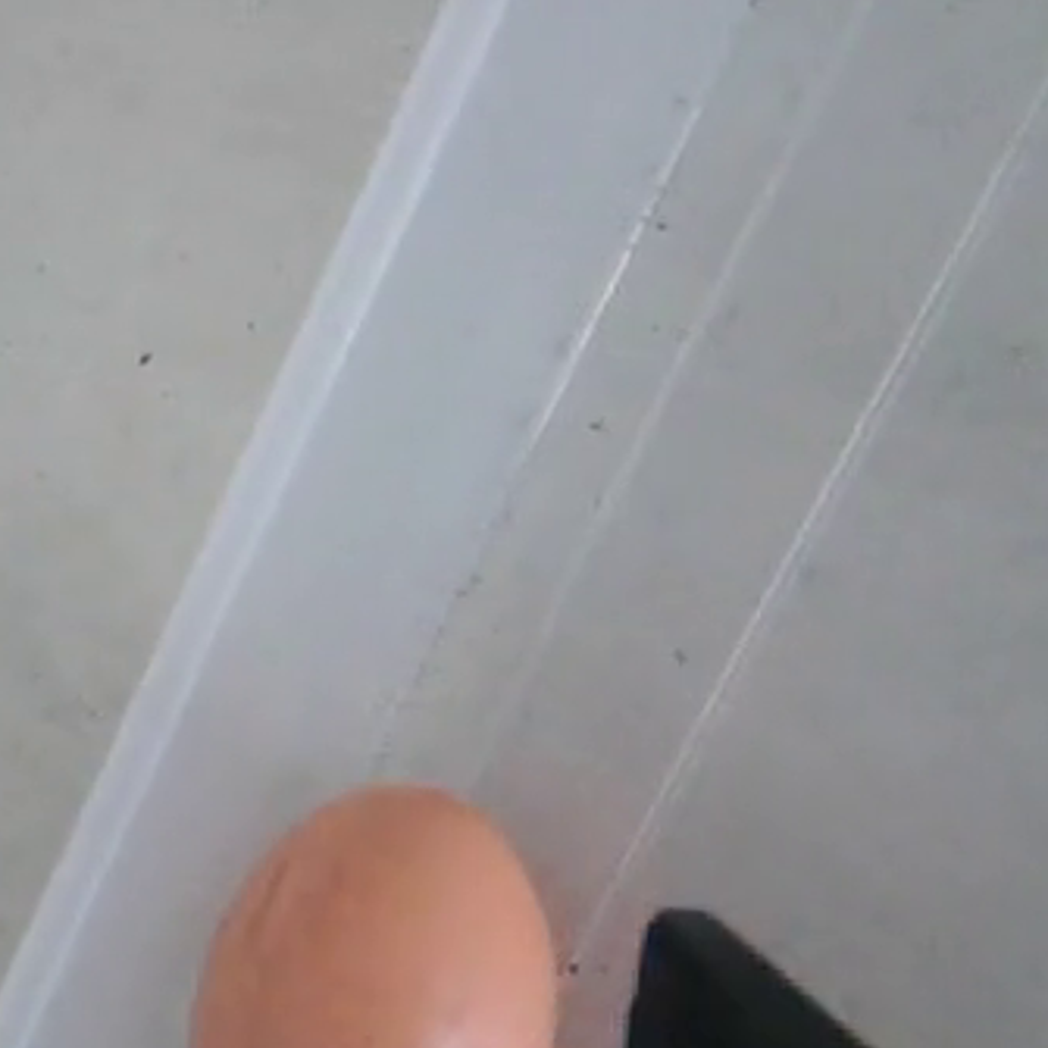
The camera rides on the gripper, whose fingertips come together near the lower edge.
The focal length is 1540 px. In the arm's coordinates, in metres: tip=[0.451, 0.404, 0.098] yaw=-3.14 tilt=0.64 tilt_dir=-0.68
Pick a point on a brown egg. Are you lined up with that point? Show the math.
Brown egg: pixel (376, 1005)
Where the gripper would land if lowered vertically: (557, 910)
Gap right in the picture ≈ -0.016 m
Gap up in the picture ≈ -0.011 m
Picture right, in the arm's axes = (cos(yaw), sin(yaw)) = (cos(-3.14), sin(-3.14)) = (-1.000, -0.002)
Picture up, in the arm's axes = (-sin(yaw), cos(yaw)) = (0.002, -1.000)
Move = gap right * picture right + gap up * picture up = -0.016 * (-1.000, -0.002) + (-0.011) * (0.002, -1.000) = (0.016, 0.011) m
New position = tip + move = (0.451, 0.404) + (0.016, 0.011) = (0.467, 0.415) m
Distance to move = sqrt(0.016^2 + 0.011^2) = 0.019 m
Lined up (within 0.02 m)? 0.019 < 0.02, so yes
